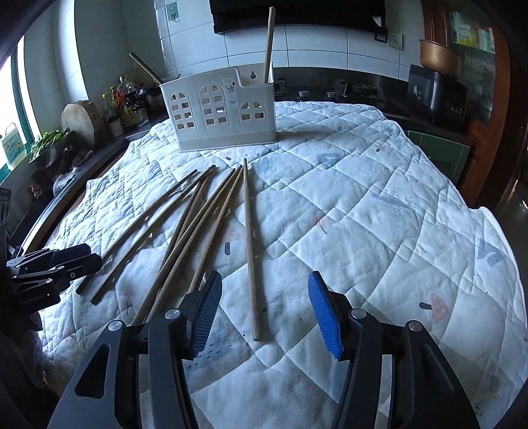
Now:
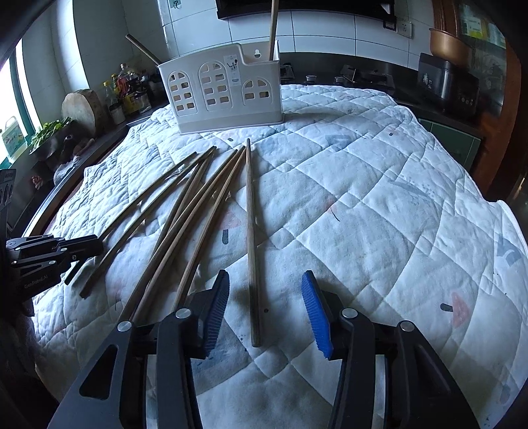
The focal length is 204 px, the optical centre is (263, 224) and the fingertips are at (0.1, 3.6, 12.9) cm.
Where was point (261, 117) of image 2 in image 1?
[257, 137]
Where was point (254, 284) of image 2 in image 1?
[253, 288]
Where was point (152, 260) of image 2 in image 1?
[162, 270]
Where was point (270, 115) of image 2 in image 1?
[265, 134]
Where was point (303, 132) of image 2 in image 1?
[295, 151]
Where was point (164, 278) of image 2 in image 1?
[174, 285]
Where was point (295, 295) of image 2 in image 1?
[288, 297]
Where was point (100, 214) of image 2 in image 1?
[106, 227]
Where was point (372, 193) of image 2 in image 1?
[357, 207]
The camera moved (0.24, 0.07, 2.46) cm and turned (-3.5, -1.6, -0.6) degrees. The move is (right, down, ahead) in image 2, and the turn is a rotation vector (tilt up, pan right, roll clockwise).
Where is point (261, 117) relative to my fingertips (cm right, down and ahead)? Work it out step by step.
Match in image 1: (257, 137)
Lens distortion: too large to triangulate
Estimated depth ≈ 28.8 cm
Right of the camera ≈ -0.2 cm
Down from the camera ≈ -16.8 cm
From the fingertips = (right, down, depth) − fingertips = (-0.2, -16.8, 28.8) − (0.1, 3.6, 12.9) = (-0.3, -20.4, 15.9) cm
Would closing now pinch that exact spot? no
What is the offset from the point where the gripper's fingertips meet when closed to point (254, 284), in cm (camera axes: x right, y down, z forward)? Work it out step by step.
Match in image 1: (253, 288)
Lens distortion: too large to triangulate
Estimated depth ≈ 12.9 cm
Right of the camera = (x − centre x) × depth ÷ focal length = (254 − 263) × 12.9 ÷ 204 = -0.6 cm
Down from the camera = (y − centre y) × depth ÷ focal length = (284 − 224) × 12.9 ÷ 204 = 3.8 cm
From the fingertips = (right, down, depth) − fingertips = (-0.6, 3.8, 12.9) − (0.1, 3.6, 12.9) = (-0.7, 0.2, 0.0) cm
Would closing now pinch that exact spot? yes
